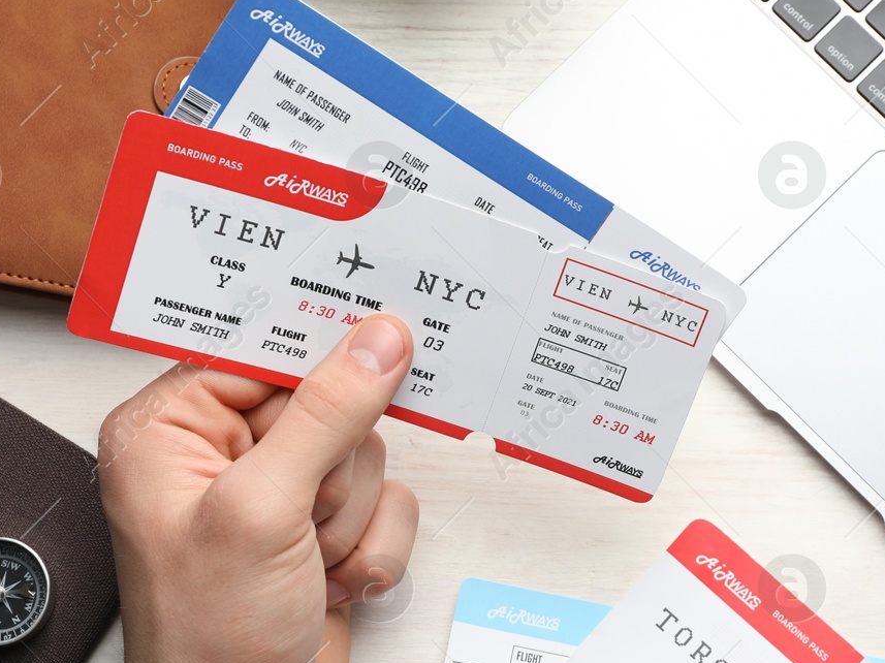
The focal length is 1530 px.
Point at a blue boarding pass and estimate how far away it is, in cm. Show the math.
Pixel: (407, 136)
Opposite edges: (214, 41), (744, 294)
Size in pixels = √((744 - 214)² + (294 - 41)²) = 587 px
Real size ≈ 17.4 cm
Depth = focal length · real size / size in pixels = 1530 · 17.4 / 587 = 45.4 cm
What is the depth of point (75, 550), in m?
0.49
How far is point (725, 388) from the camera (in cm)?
50.0
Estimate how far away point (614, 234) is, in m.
0.46
